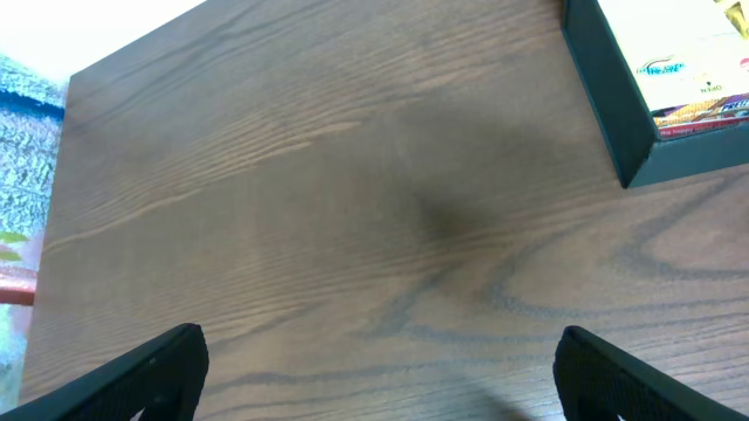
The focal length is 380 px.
The box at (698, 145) lies ahead of the gripper tips, along the gripper axis, by 177 millimeters.
In this image, the box sits on the gripper's right.
